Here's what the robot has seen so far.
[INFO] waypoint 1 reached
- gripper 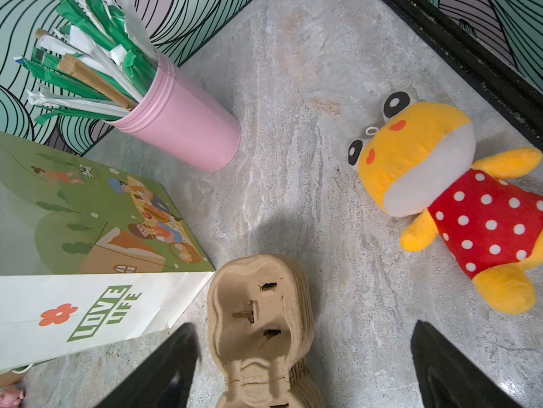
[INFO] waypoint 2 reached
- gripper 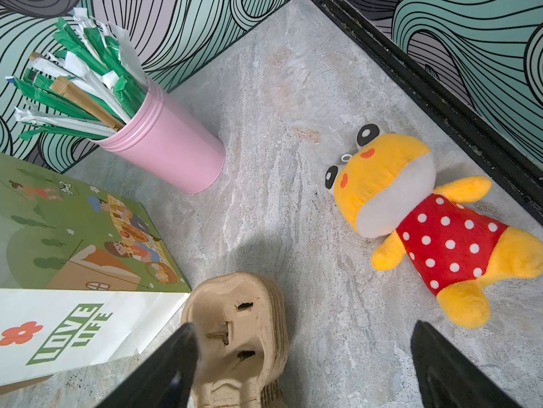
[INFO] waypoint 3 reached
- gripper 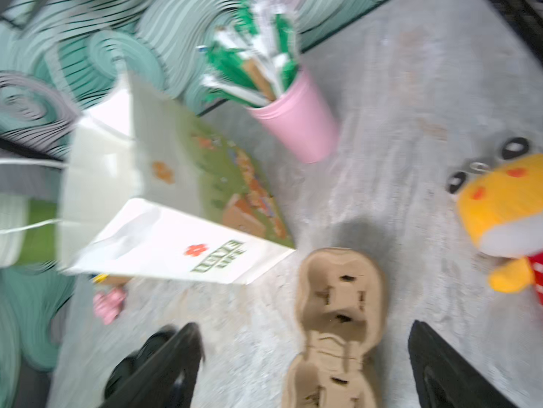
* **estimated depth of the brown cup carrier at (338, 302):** 322 millimetres
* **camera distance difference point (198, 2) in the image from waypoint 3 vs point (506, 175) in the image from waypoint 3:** 289 millimetres
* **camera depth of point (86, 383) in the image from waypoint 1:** 70 millimetres
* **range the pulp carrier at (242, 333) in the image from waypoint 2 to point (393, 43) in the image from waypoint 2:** 503 millimetres
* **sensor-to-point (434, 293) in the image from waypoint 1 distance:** 244 millimetres
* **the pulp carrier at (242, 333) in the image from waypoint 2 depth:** 294 millimetres
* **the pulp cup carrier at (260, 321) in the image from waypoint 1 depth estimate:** 292 millimetres
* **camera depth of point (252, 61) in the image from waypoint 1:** 448 millimetres
